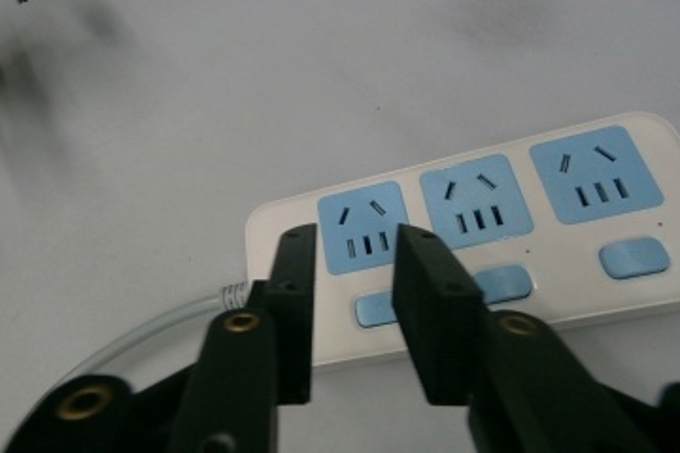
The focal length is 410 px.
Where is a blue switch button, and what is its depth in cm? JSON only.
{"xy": [633, 259], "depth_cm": 13.2}
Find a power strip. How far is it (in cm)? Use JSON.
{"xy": [569, 212], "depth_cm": 14.3}
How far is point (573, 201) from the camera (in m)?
0.14
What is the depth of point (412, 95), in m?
0.21
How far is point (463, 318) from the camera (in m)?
0.07
